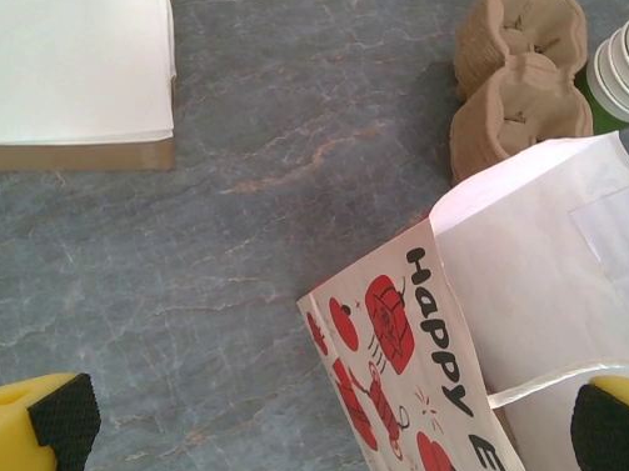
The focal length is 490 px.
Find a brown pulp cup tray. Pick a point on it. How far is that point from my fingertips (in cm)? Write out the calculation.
Where the fingertips would meet: at (335, 397), depth ≈ 9.4 cm
Brown pulp cup tray: at (525, 105), depth ≈ 45.1 cm
Forward = object depth - fingertip depth = 45.1 - 9.4 = 35.7 cm
Right of the fingertips ≈ 18.0 cm
Down from the fingertips ≈ -13.7 cm
Total distance = √(forward² + right² + down²) = √(35.7² + 18.0² + (-13.7)²) = 42.3 cm
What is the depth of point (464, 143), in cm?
43.9
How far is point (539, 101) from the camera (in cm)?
44.6
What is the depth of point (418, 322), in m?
0.21
